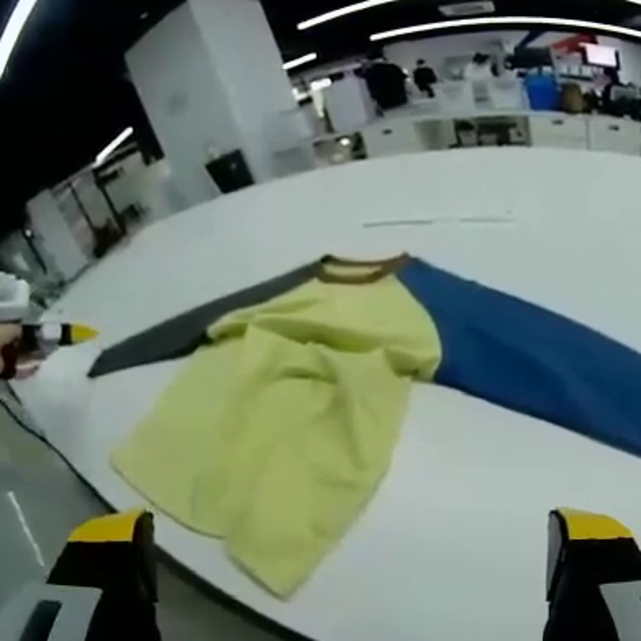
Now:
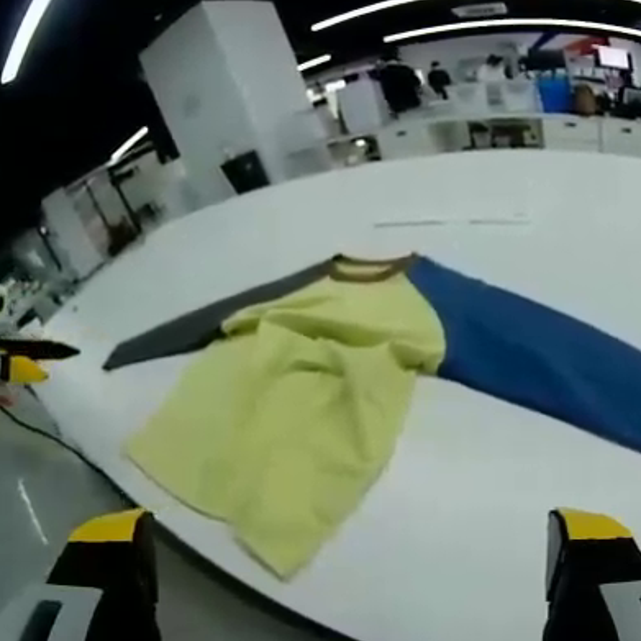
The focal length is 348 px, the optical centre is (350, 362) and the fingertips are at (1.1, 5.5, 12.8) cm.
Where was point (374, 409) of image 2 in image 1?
[368, 416]
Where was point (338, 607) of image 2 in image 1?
[337, 619]
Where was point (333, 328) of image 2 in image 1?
[324, 333]
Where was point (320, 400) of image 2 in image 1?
[312, 408]
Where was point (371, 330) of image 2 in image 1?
[363, 334]
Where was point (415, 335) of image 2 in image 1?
[409, 339]
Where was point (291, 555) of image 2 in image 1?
[288, 572]
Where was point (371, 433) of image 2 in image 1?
[365, 440]
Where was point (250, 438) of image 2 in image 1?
[241, 449]
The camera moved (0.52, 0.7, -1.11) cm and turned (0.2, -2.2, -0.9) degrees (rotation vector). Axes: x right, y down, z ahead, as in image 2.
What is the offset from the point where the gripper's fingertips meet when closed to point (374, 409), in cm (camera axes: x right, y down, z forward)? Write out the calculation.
Match in image 1: (368, 416)
Lens distortion: too large to triangulate
Estimated depth ≈ 27.8 cm
Right of the camera = (x - centre x) × depth / focal length = (374 - 350) × 27.8 / 348 = 1.9 cm
Down from the camera = (y - centre y) × depth / focal length = (409 - 362) × 27.8 / 348 = 3.8 cm
Offset = (right, down, depth) - fingertips = (1.9, 3.8, 27.8) - (1.1, 5.5, 12.8) = (0.8, -1.7, 15.0) cm
Between the fingers? no
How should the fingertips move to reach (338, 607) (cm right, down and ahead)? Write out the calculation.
Match in image 1: (337, 619)
Lens distortion: too large to triangulate
Estimated depth ≈ 18.0 cm
Right of the camera ≈ -0.7 cm
Down from the camera ≈ 15.4 cm
Offset = (right, down, depth) - fingertips = (-0.7, 15.4, 18.0) - (1.1, 5.5, 12.8) = (-1.8, 9.9, 5.2) cm
Between the fingers? no
